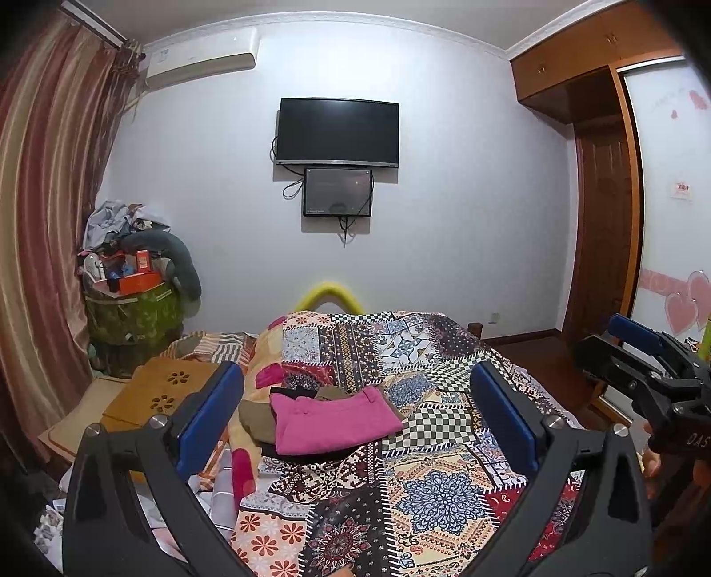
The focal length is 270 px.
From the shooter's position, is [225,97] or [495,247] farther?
[495,247]

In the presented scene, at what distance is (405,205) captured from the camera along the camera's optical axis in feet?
5.416

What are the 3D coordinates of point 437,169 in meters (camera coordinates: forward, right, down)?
(1.621, 0.522, -0.763)

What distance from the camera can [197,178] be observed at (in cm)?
142.0

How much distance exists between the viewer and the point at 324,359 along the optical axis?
0.824 metres

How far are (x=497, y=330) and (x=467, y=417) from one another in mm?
1746

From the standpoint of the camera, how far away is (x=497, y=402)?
0.091 metres

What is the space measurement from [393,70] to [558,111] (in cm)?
144.9

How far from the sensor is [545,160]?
1.711m

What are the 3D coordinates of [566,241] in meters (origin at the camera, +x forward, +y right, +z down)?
(1.921, 1.895, -0.405)

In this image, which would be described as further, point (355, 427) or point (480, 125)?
point (480, 125)

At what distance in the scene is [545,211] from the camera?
1.814 m

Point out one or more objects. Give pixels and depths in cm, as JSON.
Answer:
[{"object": "carved wooden board", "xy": [164, 391], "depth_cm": 60.9}, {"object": "smaller screen", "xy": [337, 191], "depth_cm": 150.2}, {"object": "dark flat-screen television", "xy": [337, 132], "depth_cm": 141.4}, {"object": "bed", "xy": [444, 488], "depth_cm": 31.1}]

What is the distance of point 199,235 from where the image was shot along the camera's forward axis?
150.8cm

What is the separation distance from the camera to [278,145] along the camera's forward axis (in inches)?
54.62

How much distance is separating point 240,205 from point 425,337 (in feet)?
4.301

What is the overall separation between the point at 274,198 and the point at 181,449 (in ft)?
5.391

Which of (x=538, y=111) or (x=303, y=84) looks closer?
(x=303, y=84)
